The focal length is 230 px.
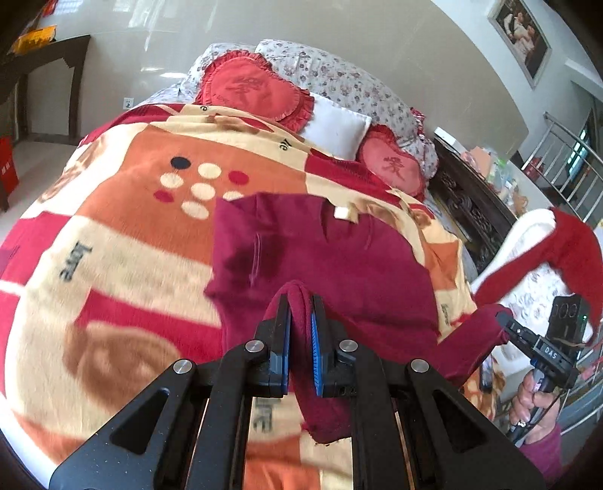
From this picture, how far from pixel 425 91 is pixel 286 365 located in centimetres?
169.9

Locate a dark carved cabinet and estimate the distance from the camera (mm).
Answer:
(471,211), 1048 mm

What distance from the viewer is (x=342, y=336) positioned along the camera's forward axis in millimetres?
89

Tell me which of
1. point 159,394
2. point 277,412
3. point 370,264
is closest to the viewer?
point 159,394

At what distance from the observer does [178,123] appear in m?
0.38

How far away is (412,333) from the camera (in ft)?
1.09

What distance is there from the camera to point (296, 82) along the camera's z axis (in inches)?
31.31

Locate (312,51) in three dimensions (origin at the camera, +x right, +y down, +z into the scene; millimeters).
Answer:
(64, -855, 747)

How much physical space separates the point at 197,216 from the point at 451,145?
1600 mm

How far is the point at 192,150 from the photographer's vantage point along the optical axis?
13.91 inches

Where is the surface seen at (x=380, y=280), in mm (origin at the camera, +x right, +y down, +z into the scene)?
(142, 58, 380)

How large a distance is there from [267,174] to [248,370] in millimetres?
369

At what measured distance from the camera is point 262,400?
201 mm

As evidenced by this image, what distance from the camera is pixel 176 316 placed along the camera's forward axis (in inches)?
8.66

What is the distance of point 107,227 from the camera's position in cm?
21.9

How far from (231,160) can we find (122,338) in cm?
32.7

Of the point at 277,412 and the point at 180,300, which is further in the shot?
the point at 180,300

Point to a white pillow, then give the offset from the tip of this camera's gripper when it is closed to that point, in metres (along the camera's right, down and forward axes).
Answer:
(335, 128), offset (0.150, -0.496, 0.685)

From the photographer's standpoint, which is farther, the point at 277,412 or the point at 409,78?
the point at 409,78
